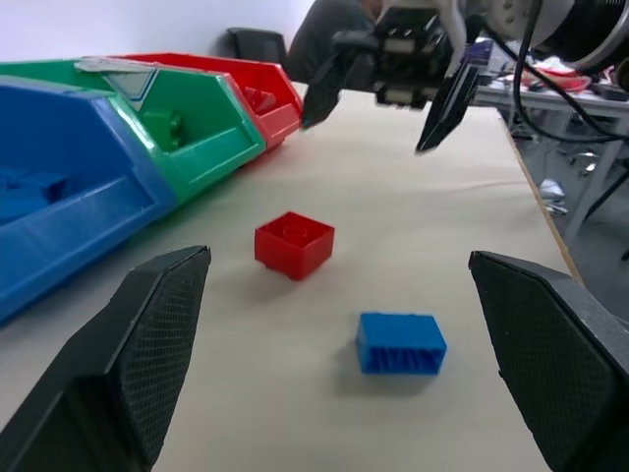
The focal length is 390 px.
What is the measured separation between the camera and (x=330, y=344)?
17.2 centimetres

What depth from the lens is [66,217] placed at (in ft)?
0.538

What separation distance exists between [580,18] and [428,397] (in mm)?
290

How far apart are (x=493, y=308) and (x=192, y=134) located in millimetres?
309

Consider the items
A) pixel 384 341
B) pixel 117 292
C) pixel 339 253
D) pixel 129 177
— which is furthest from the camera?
pixel 339 253

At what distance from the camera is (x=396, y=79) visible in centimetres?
26.2

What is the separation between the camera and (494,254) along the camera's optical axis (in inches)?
3.70

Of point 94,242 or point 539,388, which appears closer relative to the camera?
point 539,388

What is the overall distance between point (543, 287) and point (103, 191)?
0.184m

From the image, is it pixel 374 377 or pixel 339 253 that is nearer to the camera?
pixel 374 377

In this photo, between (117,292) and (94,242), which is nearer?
(117,292)

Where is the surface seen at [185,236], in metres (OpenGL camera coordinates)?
(-0.080, 0.001, -0.243)

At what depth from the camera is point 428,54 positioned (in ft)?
0.788

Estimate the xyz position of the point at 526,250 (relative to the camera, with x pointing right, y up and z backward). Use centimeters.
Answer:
(14.3, -0.8, -26.0)

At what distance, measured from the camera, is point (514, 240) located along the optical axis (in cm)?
27.0

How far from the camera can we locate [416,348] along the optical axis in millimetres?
152

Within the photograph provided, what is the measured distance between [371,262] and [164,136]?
0.197 metres

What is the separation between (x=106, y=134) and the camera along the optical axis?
20.5cm

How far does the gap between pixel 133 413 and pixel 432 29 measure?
0.821ft

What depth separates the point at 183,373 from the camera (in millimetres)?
81

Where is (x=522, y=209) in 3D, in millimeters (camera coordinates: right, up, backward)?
(171, 23, -316)

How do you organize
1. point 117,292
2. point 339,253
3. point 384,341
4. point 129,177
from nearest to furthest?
point 117,292 < point 384,341 < point 129,177 < point 339,253

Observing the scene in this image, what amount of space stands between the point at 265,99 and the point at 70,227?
9.36 inches
